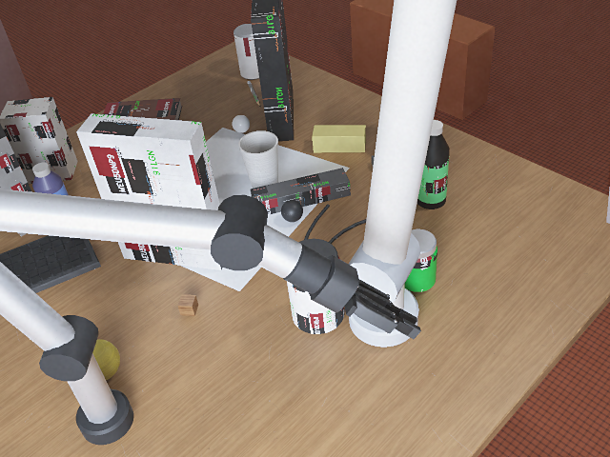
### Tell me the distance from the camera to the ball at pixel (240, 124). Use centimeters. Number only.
156

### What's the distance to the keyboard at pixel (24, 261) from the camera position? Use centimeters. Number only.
131

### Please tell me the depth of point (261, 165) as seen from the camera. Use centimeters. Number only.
136

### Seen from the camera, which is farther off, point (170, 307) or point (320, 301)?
point (170, 307)

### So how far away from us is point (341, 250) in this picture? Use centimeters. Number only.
128

